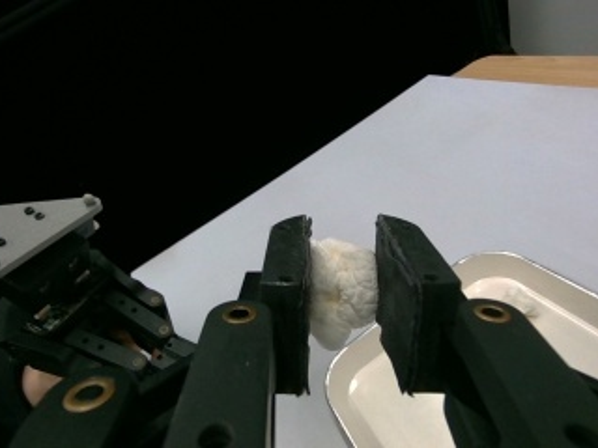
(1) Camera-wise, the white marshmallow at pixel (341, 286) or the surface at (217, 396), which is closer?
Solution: surface at (217, 396)
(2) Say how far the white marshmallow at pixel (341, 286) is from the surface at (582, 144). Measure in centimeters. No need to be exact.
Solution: 34
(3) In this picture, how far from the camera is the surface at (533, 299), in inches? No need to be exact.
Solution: 9
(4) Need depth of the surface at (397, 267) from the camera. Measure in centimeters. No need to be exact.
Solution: 8
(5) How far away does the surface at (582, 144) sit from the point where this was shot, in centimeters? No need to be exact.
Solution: 33
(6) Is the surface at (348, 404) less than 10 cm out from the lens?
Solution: no
